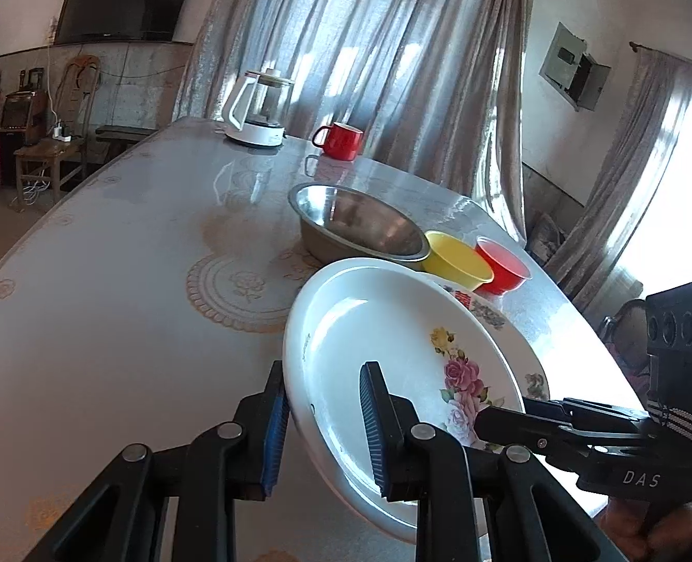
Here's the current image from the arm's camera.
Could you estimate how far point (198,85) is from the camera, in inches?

It's 56.8 in away.

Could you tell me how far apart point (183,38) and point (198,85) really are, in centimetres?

Roughly 35.9 cm in a straight line.

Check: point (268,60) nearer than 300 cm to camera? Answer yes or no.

Yes.

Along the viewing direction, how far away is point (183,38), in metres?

Roughly 1.278 m.

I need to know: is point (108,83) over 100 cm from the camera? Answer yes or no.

Yes.

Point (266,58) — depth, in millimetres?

1429 mm, roughly.

